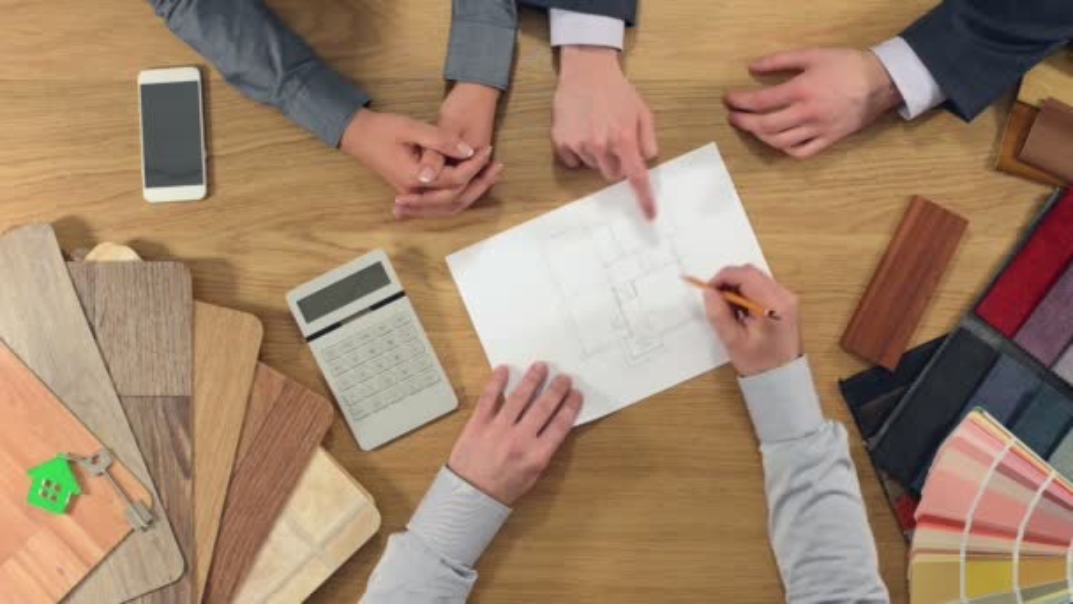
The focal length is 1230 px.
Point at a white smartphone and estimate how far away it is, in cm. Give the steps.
Position in the image: (172, 135)
Endpoints: (168, 69), (175, 200)
Span in pixels = sqrt((175 - 168)**2 + (200 - 69)**2) = 131 px
True span ~ 13.6 cm
Distance = focal length * true span / span in pixels = 1230 * 13.6 / 131 = 127.7 cm
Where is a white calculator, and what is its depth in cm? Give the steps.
Position in the image: (373, 350)
Endpoints: (332, 271), (412, 430)
Span in pixels = sqrt((412 - 332)**2 + (430 - 271)**2) = 178 px
True span ~ 18.1 cm
Distance = focal length * true span / span in pixels = 1230 * 18.1 / 178 = 125.1 cm
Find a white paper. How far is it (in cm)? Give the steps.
Position in the image: (613, 285)
Endpoints: (482, 341), (747, 221)
Span in pixels = sqrt((747 - 482)**2 + (341 - 221)**2) = 291 px
True span ~ 29.7 cm
Distance = focal length * true span / span in pixels = 1230 * 29.7 / 291 = 125.5 cm
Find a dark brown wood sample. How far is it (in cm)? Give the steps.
Position in the image: (904, 283)
Endpoints: (865, 357), (941, 207)
Span in pixels = sqrt((941 - 865)**2 + (357 - 207)**2) = 168 px
True span ~ 17.1 cm
Distance = focal length * true span / span in pixels = 1230 * 17.1 / 168 = 125.2 cm
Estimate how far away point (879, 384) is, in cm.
124.9
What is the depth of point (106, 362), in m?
1.204
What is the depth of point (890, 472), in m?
1.237
